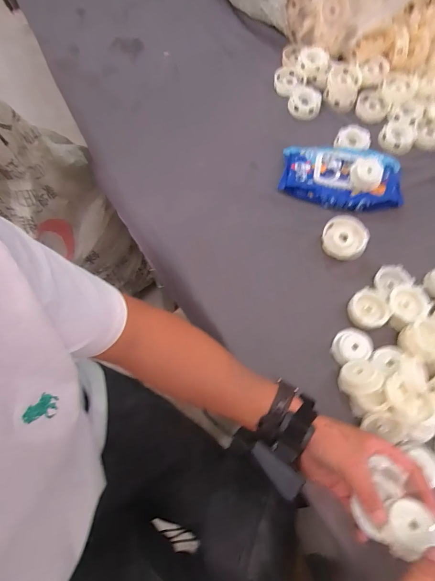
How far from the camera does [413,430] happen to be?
39.8 cm

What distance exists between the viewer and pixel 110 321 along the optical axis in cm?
33.3

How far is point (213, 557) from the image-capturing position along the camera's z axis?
414mm

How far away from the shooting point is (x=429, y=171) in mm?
577

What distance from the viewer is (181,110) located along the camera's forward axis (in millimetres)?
758

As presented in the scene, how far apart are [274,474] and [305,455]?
4.2cm

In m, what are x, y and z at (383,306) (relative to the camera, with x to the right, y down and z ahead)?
(0.241, 0.023, 0.460)

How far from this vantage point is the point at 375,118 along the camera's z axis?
642mm

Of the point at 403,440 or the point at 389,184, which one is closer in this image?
the point at 403,440

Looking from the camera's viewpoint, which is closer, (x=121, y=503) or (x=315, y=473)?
(x=315, y=473)

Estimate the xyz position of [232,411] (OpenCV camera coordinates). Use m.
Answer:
(0.018, 0.150, 0.394)

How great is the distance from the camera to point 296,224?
1.816ft

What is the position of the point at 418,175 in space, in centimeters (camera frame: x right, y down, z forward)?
(36.3, -20.8, 57.2)

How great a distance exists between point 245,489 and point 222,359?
0.215 metres

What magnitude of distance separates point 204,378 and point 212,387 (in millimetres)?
15

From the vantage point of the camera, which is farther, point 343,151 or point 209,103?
point 209,103

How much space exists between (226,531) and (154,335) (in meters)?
0.294

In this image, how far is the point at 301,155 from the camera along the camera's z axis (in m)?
0.561

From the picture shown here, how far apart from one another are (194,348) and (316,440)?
0.579 ft

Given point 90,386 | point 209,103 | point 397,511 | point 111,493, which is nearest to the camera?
point 397,511

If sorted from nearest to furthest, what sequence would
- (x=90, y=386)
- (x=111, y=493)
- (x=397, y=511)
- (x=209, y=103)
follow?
(x=397, y=511)
(x=111, y=493)
(x=90, y=386)
(x=209, y=103)

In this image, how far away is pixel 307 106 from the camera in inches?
24.79

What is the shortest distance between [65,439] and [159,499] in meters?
0.237
